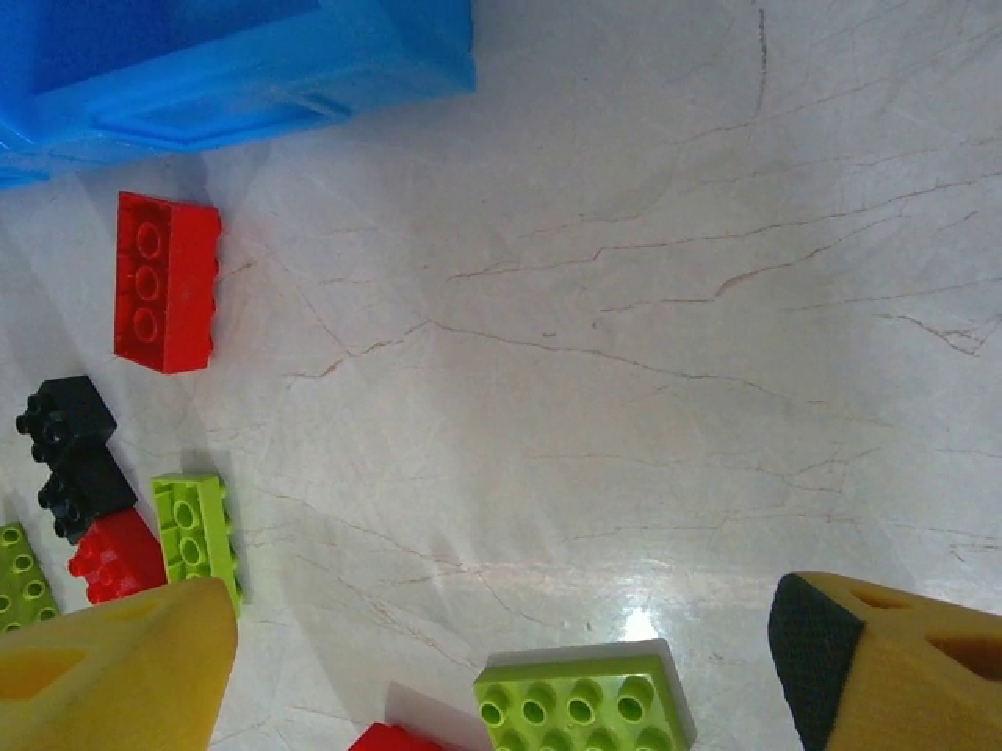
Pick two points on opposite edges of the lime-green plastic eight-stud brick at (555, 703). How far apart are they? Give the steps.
Real size ≈ 6.3 cm
Opposite edges: (478, 703), (675, 703)
Apparent size = 675 - 478 = 197 px
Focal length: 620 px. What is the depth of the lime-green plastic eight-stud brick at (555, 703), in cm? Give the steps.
Depth = focal length × real size / apparent size = 620 × 6.3 / 197 = 19.8 cm
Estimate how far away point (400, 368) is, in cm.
21.2
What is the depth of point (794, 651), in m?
0.09
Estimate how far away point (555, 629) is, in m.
0.20
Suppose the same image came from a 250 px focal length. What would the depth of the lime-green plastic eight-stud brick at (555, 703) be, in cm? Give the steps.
Depth = focal length × real size / apparent size = 250 × 6.3 / 197 = 8.0 cm
